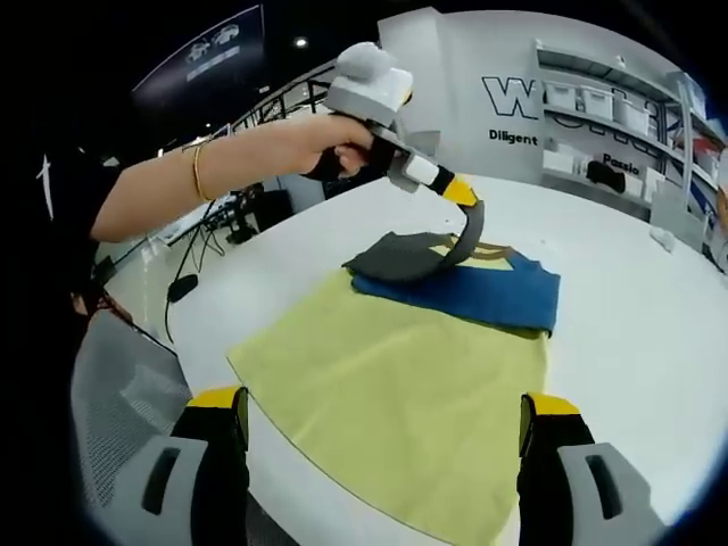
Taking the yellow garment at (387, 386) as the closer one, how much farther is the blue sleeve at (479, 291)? 86 millimetres
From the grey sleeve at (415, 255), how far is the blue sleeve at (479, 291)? 141 millimetres
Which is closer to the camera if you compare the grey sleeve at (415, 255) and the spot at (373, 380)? the spot at (373, 380)
